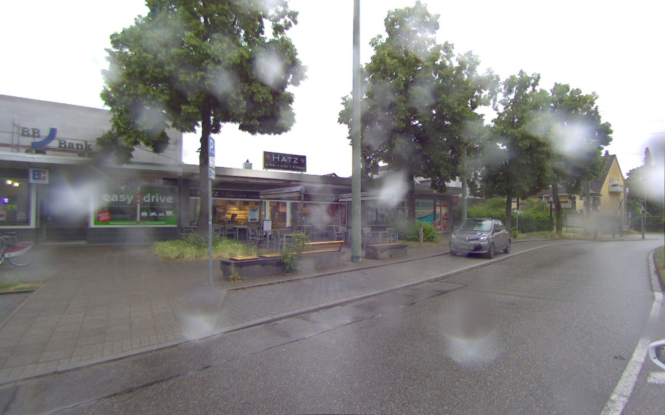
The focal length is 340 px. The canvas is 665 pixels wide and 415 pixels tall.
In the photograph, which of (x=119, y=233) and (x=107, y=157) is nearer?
(x=107, y=157)

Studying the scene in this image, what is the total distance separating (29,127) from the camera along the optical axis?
1500 cm

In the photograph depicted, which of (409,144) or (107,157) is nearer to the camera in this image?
(107,157)

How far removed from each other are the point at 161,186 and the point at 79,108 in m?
6.48

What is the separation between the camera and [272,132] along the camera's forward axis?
43.8 ft

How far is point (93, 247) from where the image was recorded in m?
13.9

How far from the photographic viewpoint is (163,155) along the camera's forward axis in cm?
1782

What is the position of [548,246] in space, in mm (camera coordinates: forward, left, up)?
(17111, -10710, -1774)

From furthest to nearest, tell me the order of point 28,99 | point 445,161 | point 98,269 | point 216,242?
1. point 445,161
2. point 28,99
3. point 216,242
4. point 98,269

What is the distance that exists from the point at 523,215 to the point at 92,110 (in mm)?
35710

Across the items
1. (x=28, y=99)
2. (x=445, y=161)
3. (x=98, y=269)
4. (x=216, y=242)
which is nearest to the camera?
(x=98, y=269)

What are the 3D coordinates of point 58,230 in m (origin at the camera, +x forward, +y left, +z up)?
(16.99, 13.79, -0.98)

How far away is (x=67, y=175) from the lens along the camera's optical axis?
1595cm

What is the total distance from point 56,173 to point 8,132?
7.47ft

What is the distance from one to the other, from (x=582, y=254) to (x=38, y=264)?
14.5 meters

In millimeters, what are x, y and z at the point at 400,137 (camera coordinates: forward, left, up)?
(17786, -3435, 3631)

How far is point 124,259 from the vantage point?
35.0 ft

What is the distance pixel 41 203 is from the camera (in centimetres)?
1659

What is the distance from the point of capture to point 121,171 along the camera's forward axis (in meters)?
17.0

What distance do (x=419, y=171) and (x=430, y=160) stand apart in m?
0.84

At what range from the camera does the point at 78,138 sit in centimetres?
1594

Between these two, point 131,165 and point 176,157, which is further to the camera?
point 176,157

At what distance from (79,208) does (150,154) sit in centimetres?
452
